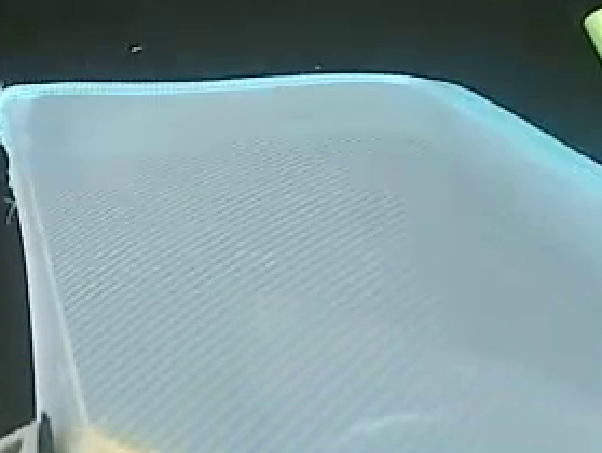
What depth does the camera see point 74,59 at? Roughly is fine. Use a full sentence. From the lens, point 74,59 is about 30 centimetres away.
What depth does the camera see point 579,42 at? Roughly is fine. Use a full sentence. From the lens, point 579,42 is about 33 centimetres away.
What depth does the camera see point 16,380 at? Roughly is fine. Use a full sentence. From the lens, point 16,380 is about 25 centimetres away.
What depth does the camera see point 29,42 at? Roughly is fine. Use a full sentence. From the lens, point 29,42 is about 31 centimetres away.
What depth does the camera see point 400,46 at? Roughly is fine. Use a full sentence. From the lens, point 400,46 is about 32 centimetres away.
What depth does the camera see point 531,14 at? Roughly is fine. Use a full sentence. From the lens, point 531,14 is about 33 centimetres away.
